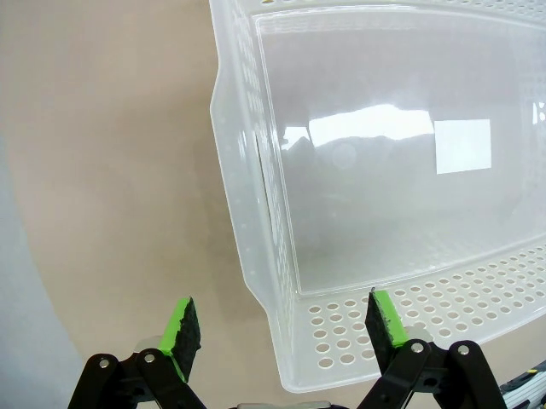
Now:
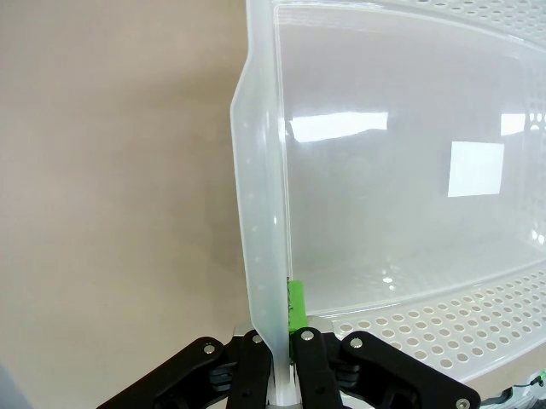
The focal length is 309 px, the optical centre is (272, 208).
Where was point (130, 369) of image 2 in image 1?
hidden
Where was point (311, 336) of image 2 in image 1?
on the gripper
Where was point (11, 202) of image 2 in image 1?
[164, 169]
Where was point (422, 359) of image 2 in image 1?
out of view
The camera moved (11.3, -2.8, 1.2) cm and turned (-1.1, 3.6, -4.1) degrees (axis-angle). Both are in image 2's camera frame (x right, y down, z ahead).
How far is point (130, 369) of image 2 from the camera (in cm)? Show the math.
In image 1: hidden, so can't triangulate
Depth ≈ 21.5 cm
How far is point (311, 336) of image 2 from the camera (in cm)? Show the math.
In image 1: it moves with the camera, so can't triangulate
Depth ≈ 10.1 cm
